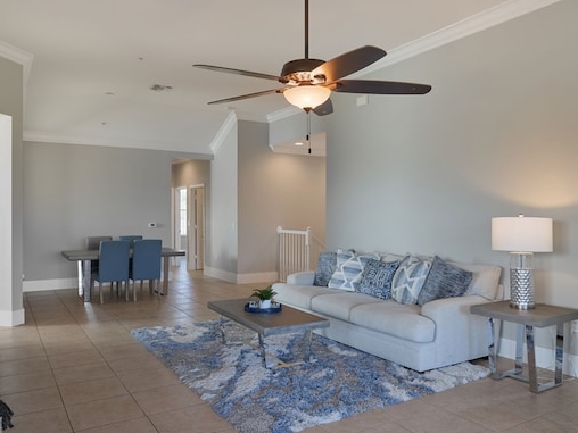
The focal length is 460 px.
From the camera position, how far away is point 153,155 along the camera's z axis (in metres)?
8.96

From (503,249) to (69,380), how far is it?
3580mm

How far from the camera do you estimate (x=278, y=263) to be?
29.1 ft

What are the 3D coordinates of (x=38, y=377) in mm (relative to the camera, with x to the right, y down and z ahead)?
(-2036, 1310, 3708)

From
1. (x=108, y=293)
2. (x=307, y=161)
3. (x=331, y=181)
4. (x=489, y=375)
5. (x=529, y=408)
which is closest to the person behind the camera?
(x=529, y=408)

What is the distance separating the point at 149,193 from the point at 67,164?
1550mm

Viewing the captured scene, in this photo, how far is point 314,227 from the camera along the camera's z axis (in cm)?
926

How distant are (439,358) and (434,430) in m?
1.08

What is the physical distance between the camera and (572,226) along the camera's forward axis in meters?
3.76

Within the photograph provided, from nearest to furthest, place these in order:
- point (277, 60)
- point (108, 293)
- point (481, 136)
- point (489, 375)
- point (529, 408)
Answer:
point (529, 408)
point (489, 375)
point (481, 136)
point (277, 60)
point (108, 293)

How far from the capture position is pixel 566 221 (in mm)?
3804

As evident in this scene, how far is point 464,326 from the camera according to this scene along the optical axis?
4.00 meters

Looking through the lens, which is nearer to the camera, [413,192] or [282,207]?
[413,192]

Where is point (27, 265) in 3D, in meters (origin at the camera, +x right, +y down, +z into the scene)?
(-4.48, 0.84, 7.80)

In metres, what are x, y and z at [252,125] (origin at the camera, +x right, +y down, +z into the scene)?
(-0.68, -1.67, 8.43)

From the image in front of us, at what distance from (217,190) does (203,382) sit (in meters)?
6.04

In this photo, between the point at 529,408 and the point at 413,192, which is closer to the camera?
the point at 529,408

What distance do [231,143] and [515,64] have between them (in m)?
5.41

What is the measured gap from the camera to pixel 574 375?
3767mm

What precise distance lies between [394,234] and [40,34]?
4335mm

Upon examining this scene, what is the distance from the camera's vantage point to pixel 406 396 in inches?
131

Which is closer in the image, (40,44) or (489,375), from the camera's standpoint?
(489,375)

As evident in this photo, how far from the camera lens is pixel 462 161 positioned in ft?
15.2
